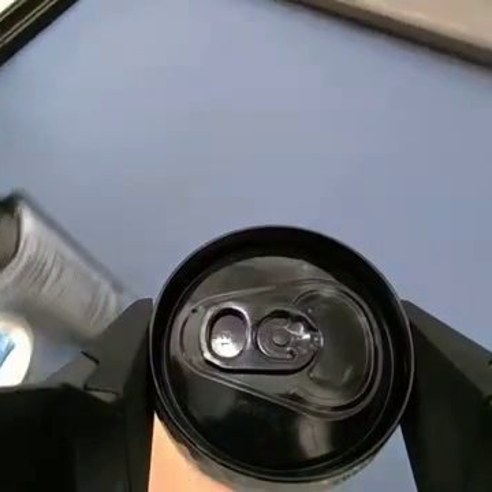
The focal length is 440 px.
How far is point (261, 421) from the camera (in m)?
0.087
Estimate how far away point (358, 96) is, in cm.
50.0
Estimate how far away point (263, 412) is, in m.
0.087
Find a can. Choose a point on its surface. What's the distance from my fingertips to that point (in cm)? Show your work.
Where the fingertips would meet: pixel (280, 320), depth ≈ 10.9 cm
Can: pixel (8, 260), depth ≈ 23.0 cm
Ahead = object depth − fingertip depth = 23.0 − 10.9 = 12.1 cm
Right of the fingertips ≈ -13.1 cm
Down from the fingertips ≈ -1.1 cm
Straight-line distance = √(ahead² + right² + down²) = √(12.1² + (-13.1)² + (-1.1)²) = 17.9 cm
